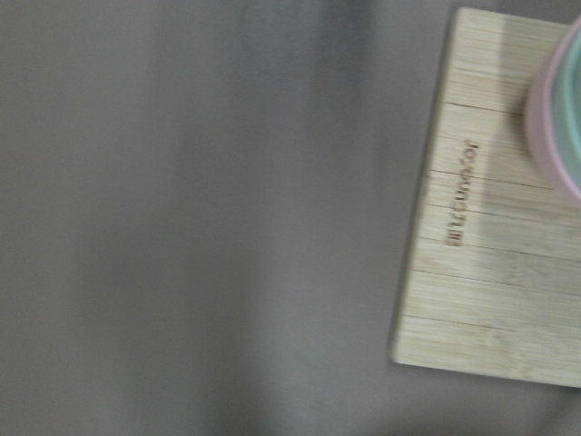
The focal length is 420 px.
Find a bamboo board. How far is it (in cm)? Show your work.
Position in the image: (491, 308)
Edge pixels: (485, 374), (532, 20)
Apparent span = sqrt((532 - 485)**2 + (374 - 20)**2) = 357 px
Physical span ~ 23.9 cm
Distance from the camera = focal length * physical span / apparent span = 420 * 23.9 / 357 = 28.1 cm
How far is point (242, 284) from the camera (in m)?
0.293
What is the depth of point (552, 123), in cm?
21.5
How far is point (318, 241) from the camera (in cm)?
29.2
